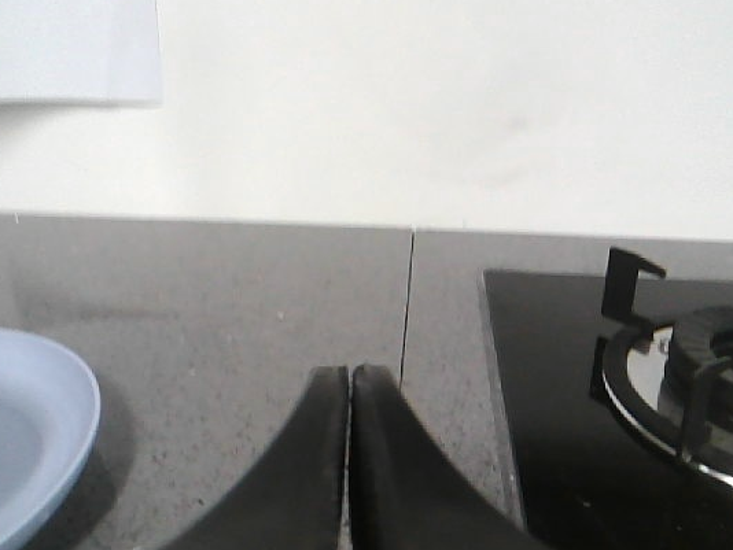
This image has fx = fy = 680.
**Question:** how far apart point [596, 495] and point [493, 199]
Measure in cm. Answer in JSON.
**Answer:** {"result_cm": 35.0}

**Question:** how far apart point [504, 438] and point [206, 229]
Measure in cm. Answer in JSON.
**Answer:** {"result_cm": 37.9}

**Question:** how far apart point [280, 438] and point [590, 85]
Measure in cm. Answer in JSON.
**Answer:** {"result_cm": 55.2}

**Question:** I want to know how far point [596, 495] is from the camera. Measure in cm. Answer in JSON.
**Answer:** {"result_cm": 31.5}

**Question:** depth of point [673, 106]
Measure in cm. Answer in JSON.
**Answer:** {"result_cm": 57.2}

